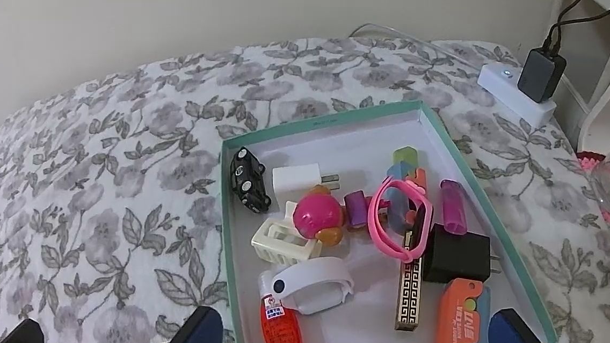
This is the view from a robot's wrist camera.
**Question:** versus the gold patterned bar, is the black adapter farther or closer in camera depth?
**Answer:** farther

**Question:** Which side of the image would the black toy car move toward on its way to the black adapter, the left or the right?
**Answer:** right

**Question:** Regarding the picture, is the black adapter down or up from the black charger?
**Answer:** up

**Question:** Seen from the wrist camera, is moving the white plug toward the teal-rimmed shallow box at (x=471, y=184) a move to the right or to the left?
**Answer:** right

